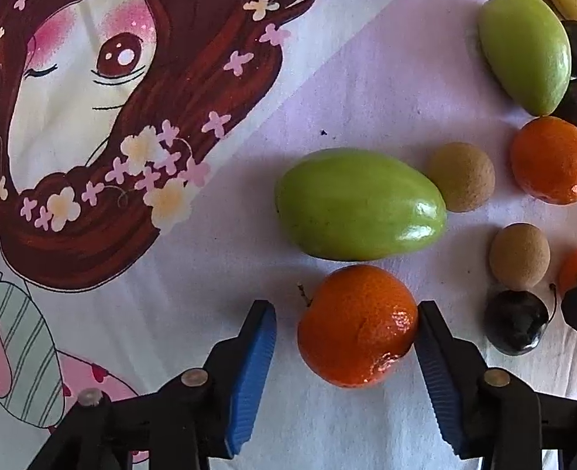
Please give distance of the spot at pixel (x=272, y=24) from the spot at pixel (x=542, y=255). Answer in inches. Number only.
Answer:
5.4
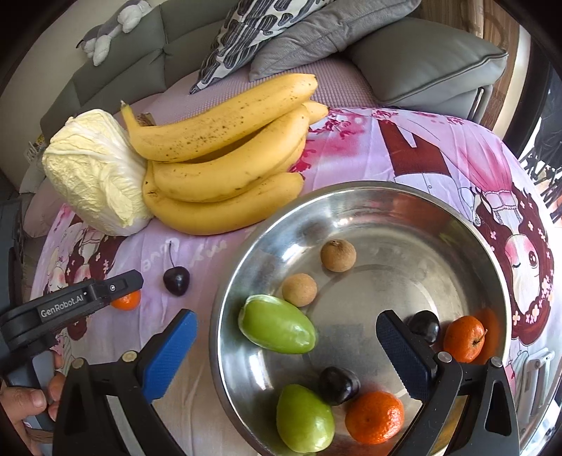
Please give distance of the spot at pixel (x=439, y=173) from the spot at pixel (x=382, y=308). Answer in inches. Number only.
Answer:
6.9
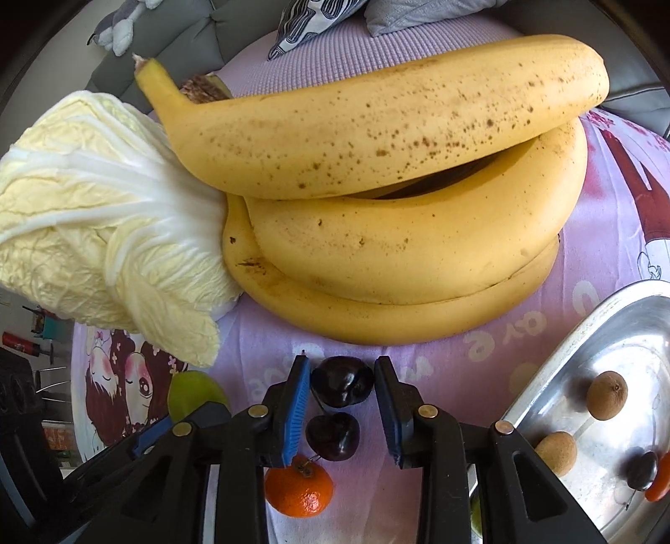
Please give distance of the spot at pixel (x=341, y=478) from the spot at pixel (x=425, y=416). Answer in inches. Number only.
Answer:
3.2
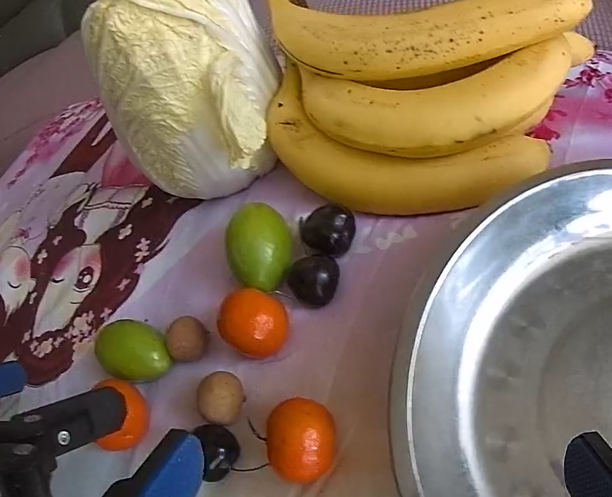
Please give distance of the spot at pixel (x=398, y=59) from the spot at pixel (x=269, y=84). Answer in inches. Number only.
Answer:
3.3
